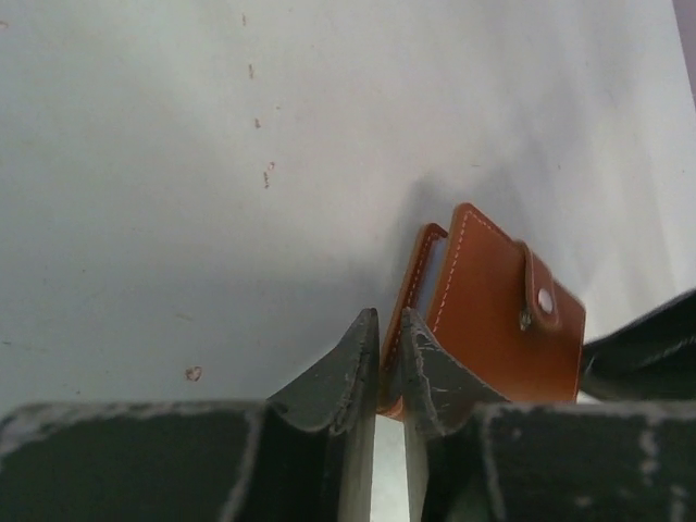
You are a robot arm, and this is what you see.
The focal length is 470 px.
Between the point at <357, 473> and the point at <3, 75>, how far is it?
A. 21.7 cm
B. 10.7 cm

B. 10.7 cm

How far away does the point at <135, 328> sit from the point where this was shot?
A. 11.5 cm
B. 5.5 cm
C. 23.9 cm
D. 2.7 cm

A. 11.5 cm

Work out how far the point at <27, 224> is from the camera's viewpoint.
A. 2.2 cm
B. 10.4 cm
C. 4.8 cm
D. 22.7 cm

B. 10.4 cm

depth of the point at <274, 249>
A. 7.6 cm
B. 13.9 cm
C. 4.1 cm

B. 13.9 cm

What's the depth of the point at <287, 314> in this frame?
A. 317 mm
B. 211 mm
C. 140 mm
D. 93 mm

C. 140 mm

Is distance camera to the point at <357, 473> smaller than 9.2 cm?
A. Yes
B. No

A. Yes

